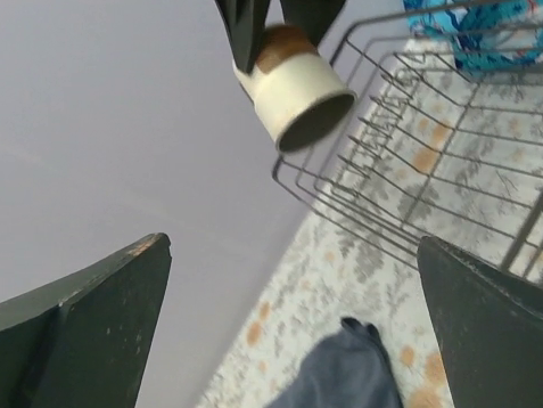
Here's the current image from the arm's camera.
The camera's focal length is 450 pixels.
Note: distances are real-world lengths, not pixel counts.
Operator: The spot at pixel [337, 163] from the spot at pixel [400, 384], distance? A rough figure will do. Answer in a sentence.
Robot: The distance separating the spot at pixel [337, 163] and the spot at pixel [400, 384] is roughly 37 cm.
Operator: What is the depth value of the spot at pixel [200, 355]? A rough figure will do. Answer in a sentence.
Robot: The spot at pixel [200, 355] is at a depth of 78 cm.
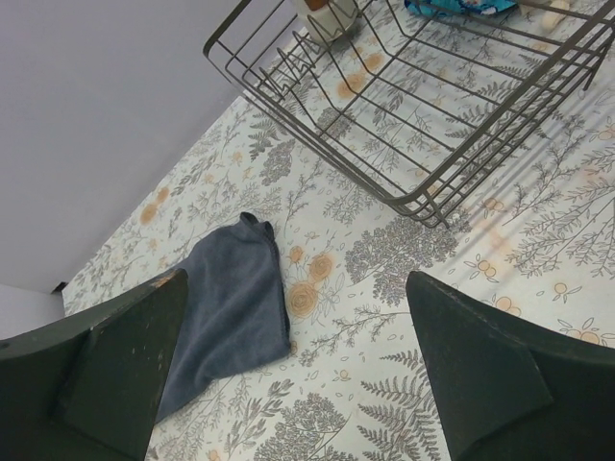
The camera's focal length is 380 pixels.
Operator: The spot at pixel [64, 445] from the spot at pixel [283, 422], distance? A rough figure will do. Answer in a sentence.
Robot: The distance separating the spot at pixel [64, 445] and the spot at pixel [283, 422] is roughly 33 cm.
Operator: What is the depth value of the spot at pixel [470, 267]? A rough figure will do. Answer in a sentence.
Robot: The spot at pixel [470, 267] is at a depth of 34 cm.
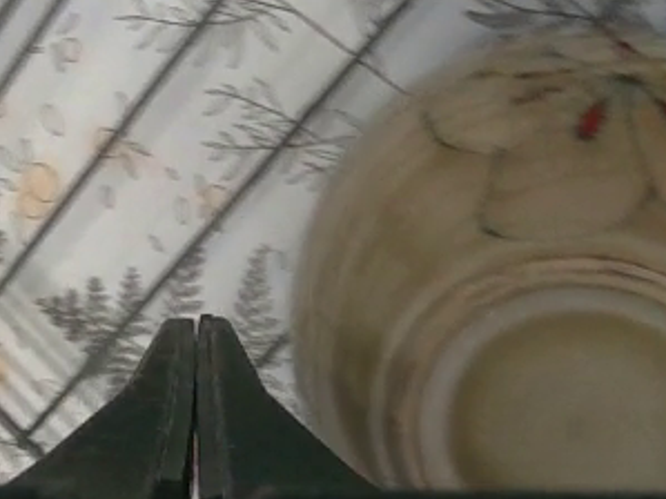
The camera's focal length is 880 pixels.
Operator: The spot at pixel [99, 23] from the spot at pixel [339, 444], distance? A rough figure will do. Answer in a sentence.
Robot: The distance separating the spot at pixel [99, 23] and the spot at pixel [339, 444] is roughly 13 cm.
Operator: What is the depth value of the spot at pixel [99, 23]? A rough figure will do. Answer in a sentence.
Robot: The spot at pixel [99, 23] is at a depth of 22 cm.
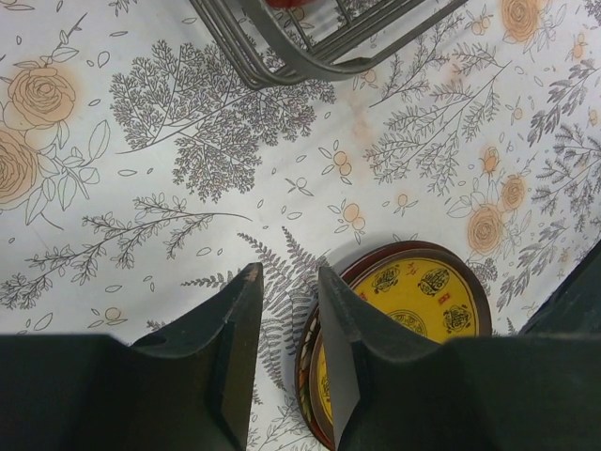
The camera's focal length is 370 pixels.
Operator: The spot at pixel [420, 267] from the spot at pixel [583, 164], distance? A rough figure will do. Answer in a sentence.
Robot: The distance separating the spot at pixel [420, 267] and the spot at pixel [583, 164] is roughly 22 cm.
Operator: What is the depth value of the spot at pixel [420, 267]? A rough figure will do. Answer in a sentence.
Robot: The spot at pixel [420, 267] is at a depth of 25 cm.
